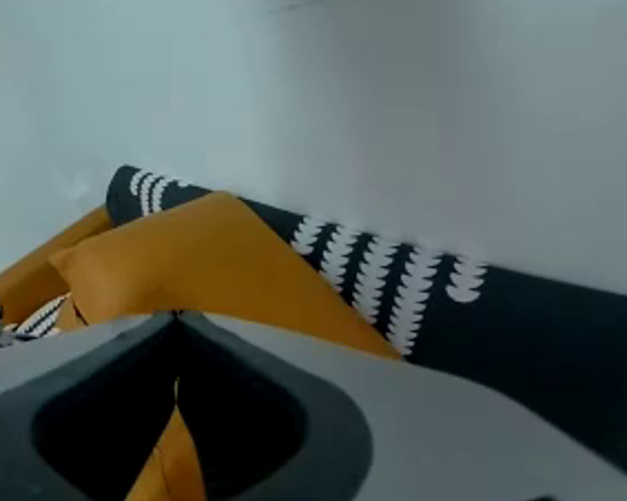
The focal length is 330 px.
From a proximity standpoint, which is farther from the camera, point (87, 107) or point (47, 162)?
point (47, 162)

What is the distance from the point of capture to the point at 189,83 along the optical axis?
1.853 feet

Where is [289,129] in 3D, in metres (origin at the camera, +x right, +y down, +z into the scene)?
(-0.032, -0.195, 0.537)

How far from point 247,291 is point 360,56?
363 mm

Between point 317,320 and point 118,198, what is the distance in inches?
31.64

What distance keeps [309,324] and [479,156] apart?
0.314m

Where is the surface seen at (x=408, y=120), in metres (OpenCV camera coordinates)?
(0.131, -0.159, 0.434)

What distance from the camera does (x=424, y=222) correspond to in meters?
0.534

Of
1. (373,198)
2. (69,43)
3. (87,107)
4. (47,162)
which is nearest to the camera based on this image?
(373,198)

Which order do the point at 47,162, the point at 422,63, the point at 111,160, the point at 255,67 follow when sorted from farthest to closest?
the point at 47,162, the point at 111,160, the point at 255,67, the point at 422,63

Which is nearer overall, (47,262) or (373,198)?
(373,198)

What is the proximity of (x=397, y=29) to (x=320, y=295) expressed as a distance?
38.6 cm

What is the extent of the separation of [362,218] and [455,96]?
0.832 feet

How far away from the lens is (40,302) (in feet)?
2.887

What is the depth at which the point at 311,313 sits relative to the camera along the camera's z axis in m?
0.526

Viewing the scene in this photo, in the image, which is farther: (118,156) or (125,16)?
(118,156)

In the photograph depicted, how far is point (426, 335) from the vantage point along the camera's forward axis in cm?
56.4

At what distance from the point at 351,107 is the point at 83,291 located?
0.487 meters

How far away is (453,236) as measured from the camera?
0.522 metres

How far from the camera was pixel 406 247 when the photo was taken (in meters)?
0.570

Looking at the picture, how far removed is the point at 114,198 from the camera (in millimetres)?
971

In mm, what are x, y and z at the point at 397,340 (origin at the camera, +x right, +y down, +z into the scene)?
(140, 147, 598)

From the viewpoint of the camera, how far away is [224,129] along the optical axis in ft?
1.997
